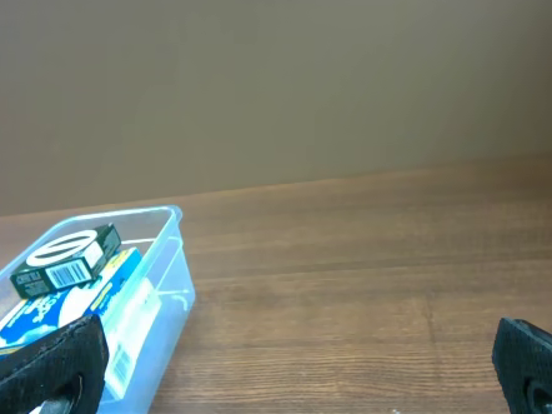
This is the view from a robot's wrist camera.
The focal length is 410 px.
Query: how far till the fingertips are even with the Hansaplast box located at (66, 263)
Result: It's 19.3 cm.
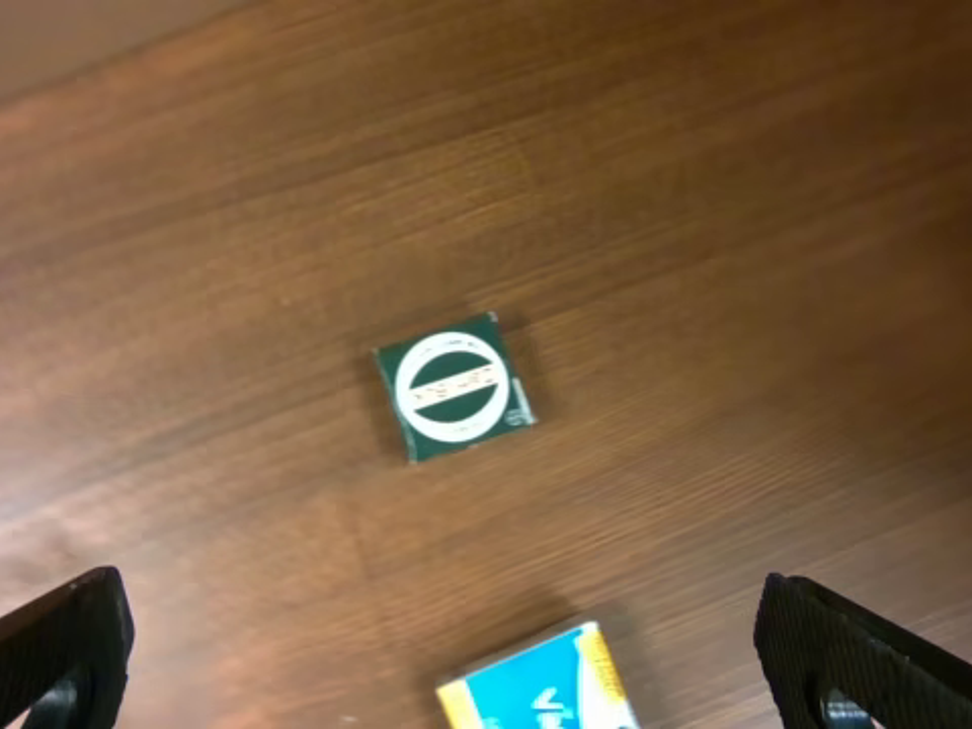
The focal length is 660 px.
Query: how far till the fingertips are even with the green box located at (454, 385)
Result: It's 22.6 cm.
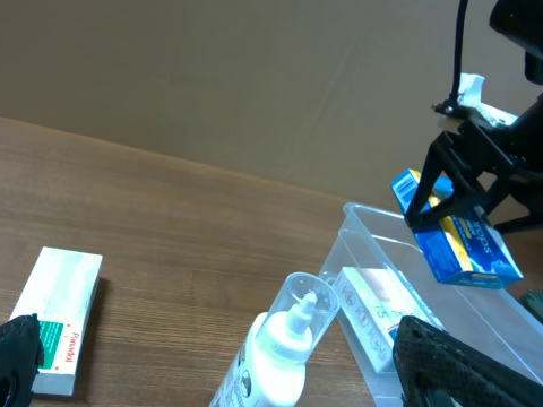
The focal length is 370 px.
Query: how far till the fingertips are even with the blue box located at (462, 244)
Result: It's 20.2 cm.
